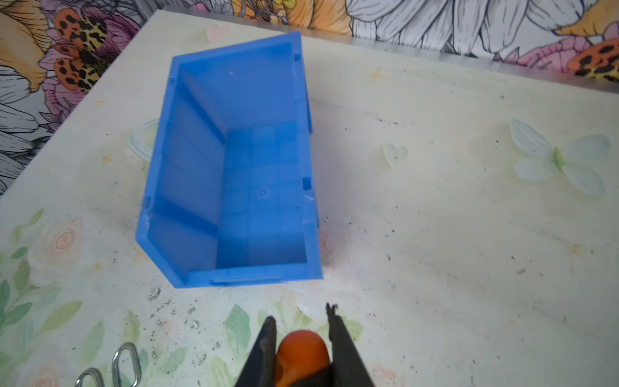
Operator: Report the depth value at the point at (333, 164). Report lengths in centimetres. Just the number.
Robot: 30.1
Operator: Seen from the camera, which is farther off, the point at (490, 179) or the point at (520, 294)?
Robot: point at (490, 179)
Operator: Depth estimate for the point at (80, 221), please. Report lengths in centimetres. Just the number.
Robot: 33.5
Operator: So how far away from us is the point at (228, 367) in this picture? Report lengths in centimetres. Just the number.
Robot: 24.2
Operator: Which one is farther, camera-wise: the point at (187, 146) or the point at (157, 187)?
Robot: point at (187, 146)
